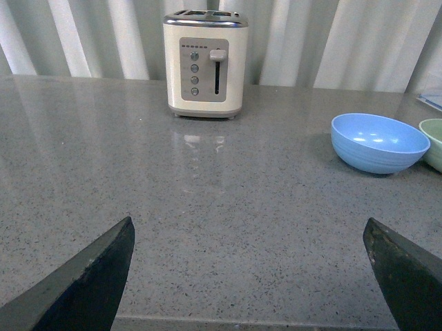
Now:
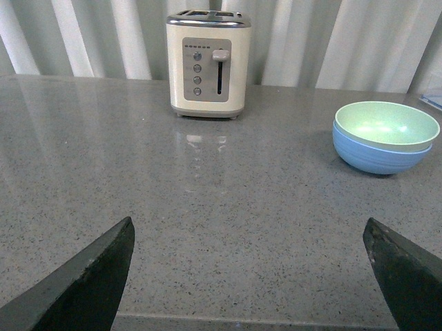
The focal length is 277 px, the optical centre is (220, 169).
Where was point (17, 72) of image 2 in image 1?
[14, 73]
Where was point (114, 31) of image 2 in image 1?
[112, 31]
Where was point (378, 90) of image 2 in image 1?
[376, 90]
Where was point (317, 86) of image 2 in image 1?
[315, 86]
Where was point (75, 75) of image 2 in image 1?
[73, 75]
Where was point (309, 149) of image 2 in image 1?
[307, 149]
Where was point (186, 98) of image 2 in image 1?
[183, 98]
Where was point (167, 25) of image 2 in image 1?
[164, 25]
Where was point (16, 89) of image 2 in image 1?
[13, 89]
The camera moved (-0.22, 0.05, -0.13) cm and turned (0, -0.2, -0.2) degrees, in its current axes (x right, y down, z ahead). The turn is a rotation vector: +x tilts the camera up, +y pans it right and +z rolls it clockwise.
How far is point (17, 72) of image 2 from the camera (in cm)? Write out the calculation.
In image 1: (14, 73)
Lens distortion: small
Without the rotation = (14, 73) rotated by (0, 0.2, 0.2) degrees = (16, 73)
Shift in x = 16 − 17 = -1 px, too small to triangulate
Estimated depth ≈ 81.2 cm
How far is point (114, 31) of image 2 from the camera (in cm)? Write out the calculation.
In image 1: (112, 31)
Lens distortion: small
Without the rotation = (112, 31) rotated by (0, 0.2, 0.2) degrees = (114, 31)
Shift in x = 114 − 114 = 0 px, too small to triangulate
Estimated depth ≈ 74.0 cm
